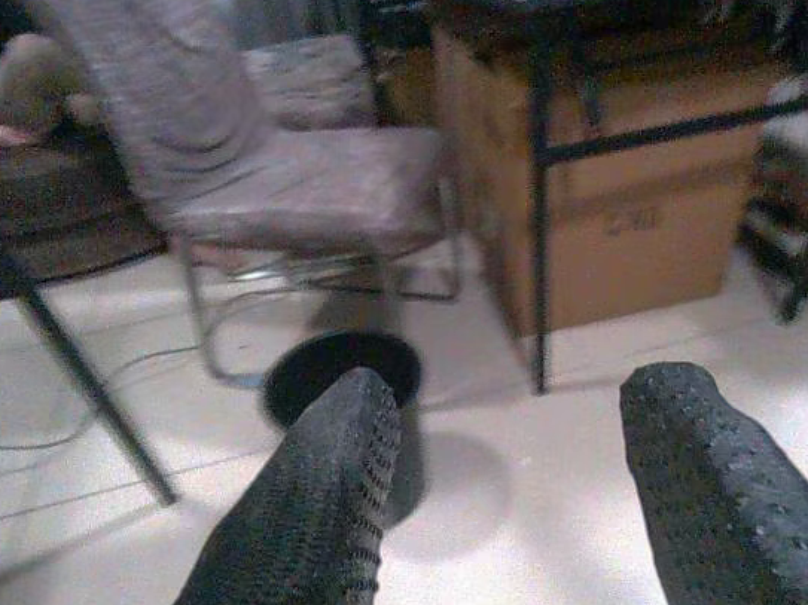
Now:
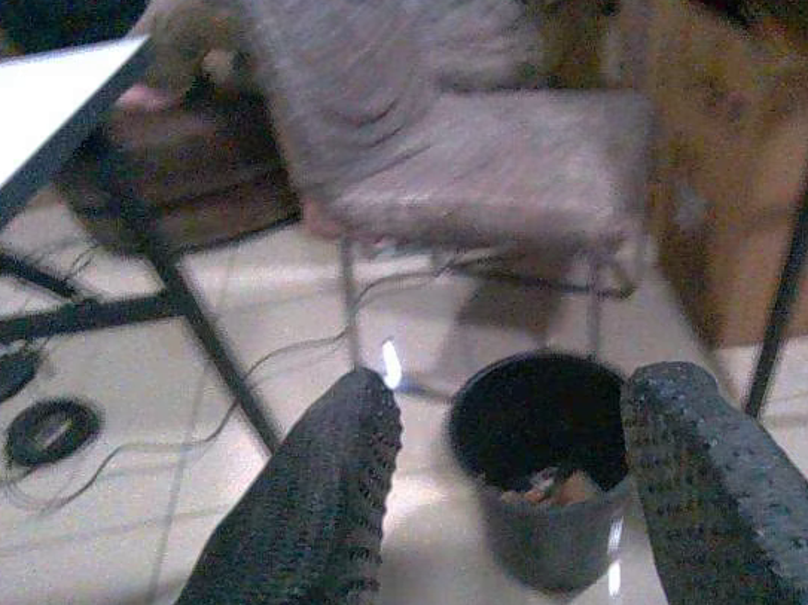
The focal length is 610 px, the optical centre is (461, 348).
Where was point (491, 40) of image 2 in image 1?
[326, 89]
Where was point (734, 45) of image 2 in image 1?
[495, 91]
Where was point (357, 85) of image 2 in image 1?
[192, 120]
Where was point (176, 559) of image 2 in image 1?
[28, 544]
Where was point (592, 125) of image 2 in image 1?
[391, 151]
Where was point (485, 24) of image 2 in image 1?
[324, 76]
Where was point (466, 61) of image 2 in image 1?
[302, 106]
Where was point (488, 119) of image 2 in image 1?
[310, 149]
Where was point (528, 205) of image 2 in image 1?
[327, 211]
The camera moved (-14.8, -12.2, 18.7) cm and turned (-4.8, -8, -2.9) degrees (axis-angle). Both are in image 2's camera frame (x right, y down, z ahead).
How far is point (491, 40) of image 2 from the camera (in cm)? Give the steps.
Same point in image 1: (326, 89)
Lens distortion: small
Corrected for the turn = (326, 89) rotated by (4.8, 8, 2.9) degrees = (424, 28)
Shift in x = 424 - 491 = -67 px
Pixels from centre = 424 - 461 = -37 px
Depth = (focal length · move right - pixels from centre · move ahead) / shift = (610 · (-14.8) - (-37) · 18.7) / (-67) = (-9028 - (-691.9)) / (-67) = -8336.1 / (-67) = 124.4 cm
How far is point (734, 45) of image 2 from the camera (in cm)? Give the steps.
Same point in image 1: (495, 91)
Lens distortion: small
Corrected for the turn = (495, 91) rotated by (4.8, 8, 2.9) degrees = (600, 27)
Shift in x = 600 - 734 = -134 px
Pixels from centre = 600 - 461 = 139 px
Depth = (focal length · move right - pixels from centre · move ahead) / shift = (610 · (-14.8) - 139 · 18.7) / (-134) = (-9028 - 2599.3) / (-134) = -11627.3 / (-134) = 86.8 cm
